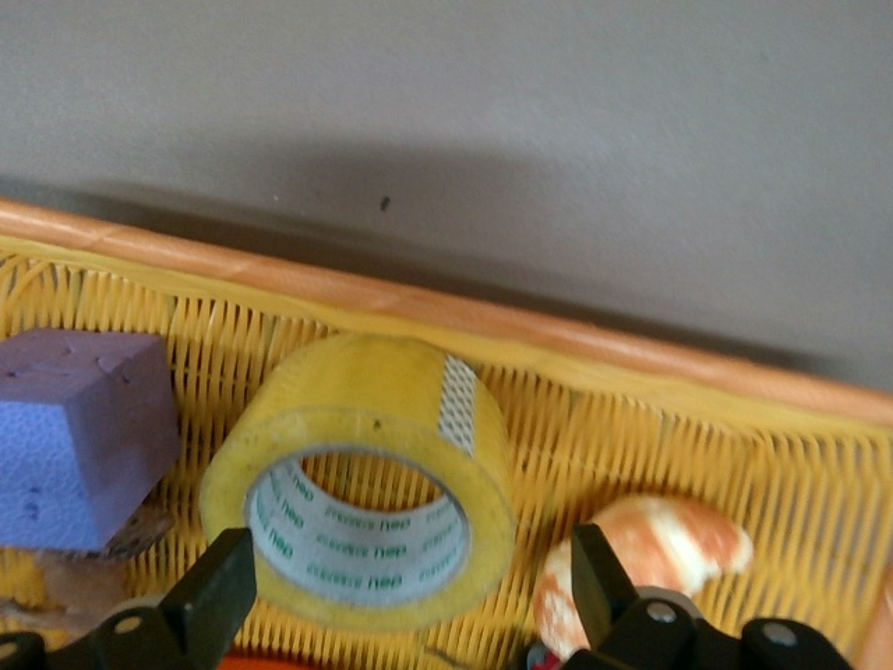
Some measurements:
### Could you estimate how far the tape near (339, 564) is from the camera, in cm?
~21.5 centimetres

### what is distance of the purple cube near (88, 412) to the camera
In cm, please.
~18.5 centimetres

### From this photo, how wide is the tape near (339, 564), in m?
~0.100 metres

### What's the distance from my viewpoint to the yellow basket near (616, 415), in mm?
~223 millimetres

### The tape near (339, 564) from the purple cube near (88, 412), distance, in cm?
~10.8 centimetres

